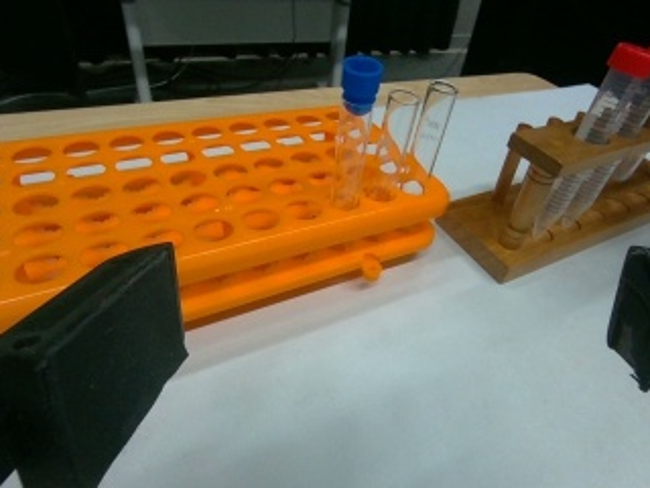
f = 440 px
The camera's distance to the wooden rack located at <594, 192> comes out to 269mm.
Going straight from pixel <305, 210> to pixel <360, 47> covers 2332mm.
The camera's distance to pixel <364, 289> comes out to 252mm.
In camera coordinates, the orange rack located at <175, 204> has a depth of 217mm.
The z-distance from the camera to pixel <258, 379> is 204mm.
